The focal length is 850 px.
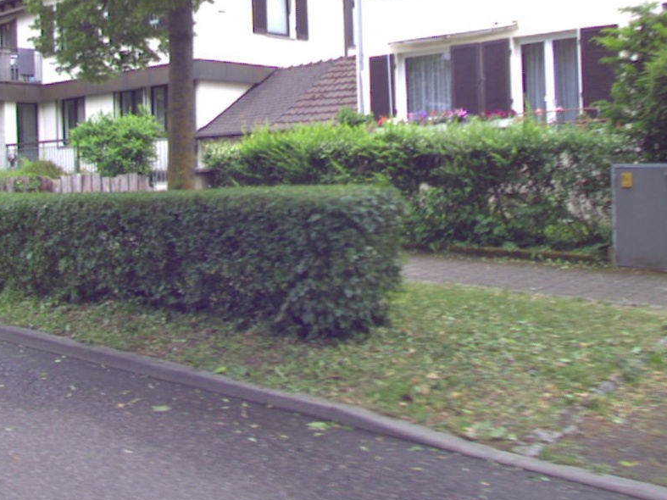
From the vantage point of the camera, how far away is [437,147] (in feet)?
36.1

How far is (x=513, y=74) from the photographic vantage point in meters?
15.8

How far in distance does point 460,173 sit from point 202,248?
16.3ft

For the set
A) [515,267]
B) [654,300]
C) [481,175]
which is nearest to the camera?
[654,300]

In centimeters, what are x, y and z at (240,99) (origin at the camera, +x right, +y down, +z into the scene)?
(-250, -389, 2221)

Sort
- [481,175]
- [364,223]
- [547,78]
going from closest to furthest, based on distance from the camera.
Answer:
[364,223] < [481,175] < [547,78]

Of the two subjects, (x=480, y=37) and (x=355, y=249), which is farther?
(x=480, y=37)

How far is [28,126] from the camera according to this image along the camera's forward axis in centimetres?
2938

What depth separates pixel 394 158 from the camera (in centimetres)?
1142

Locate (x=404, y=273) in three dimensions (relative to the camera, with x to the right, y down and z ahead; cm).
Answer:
(50, 15, 619)

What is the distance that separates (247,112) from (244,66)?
1.56m

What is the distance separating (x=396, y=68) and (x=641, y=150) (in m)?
7.82

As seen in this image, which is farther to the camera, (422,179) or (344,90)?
(344,90)

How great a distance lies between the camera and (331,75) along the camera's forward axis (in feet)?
69.0

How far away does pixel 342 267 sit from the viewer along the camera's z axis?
6079 mm

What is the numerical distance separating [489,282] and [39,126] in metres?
24.8

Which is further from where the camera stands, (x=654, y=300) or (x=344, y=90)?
(x=344, y=90)

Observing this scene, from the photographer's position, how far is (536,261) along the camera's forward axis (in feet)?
33.3

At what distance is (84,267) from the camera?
293 inches

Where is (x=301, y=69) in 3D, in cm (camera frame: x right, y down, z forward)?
(-88, -474, 2242)

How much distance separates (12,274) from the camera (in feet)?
28.3

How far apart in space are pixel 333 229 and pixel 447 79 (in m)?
12.1

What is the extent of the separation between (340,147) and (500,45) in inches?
209
